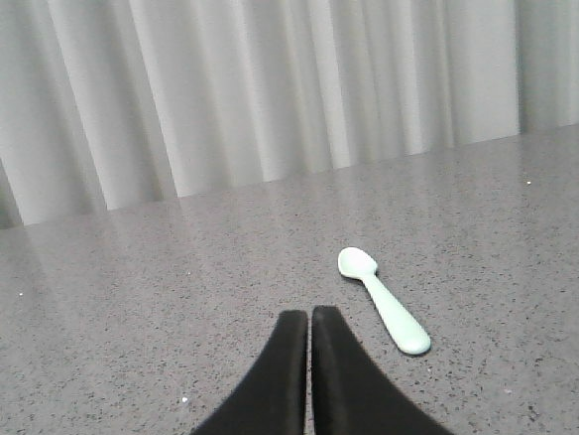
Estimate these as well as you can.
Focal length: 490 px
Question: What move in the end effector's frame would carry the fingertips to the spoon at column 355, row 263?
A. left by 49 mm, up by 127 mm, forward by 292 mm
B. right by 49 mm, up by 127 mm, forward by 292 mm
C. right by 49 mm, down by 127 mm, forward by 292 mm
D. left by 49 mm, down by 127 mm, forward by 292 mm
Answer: C. right by 49 mm, down by 127 mm, forward by 292 mm

